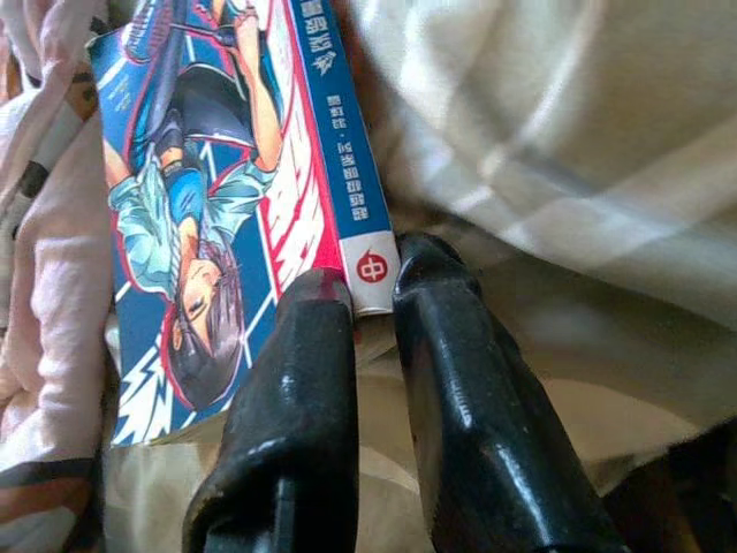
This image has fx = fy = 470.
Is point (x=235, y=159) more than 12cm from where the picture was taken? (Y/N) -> Y
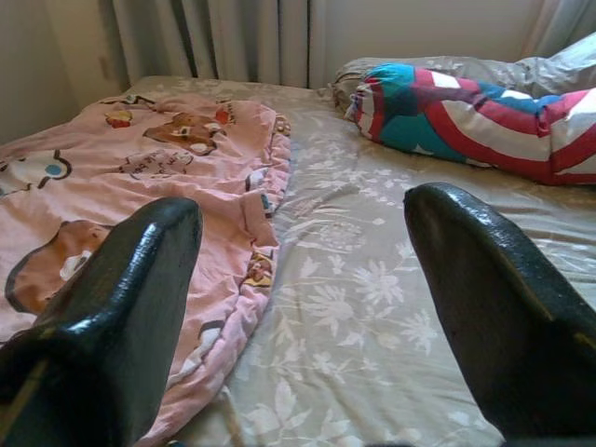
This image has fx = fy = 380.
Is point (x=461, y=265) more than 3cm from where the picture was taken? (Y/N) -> Y
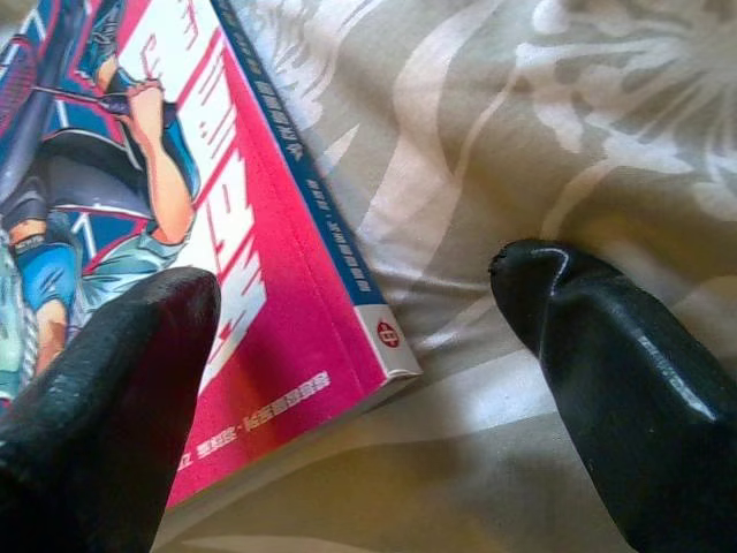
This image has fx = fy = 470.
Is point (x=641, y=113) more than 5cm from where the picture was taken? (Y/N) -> Y
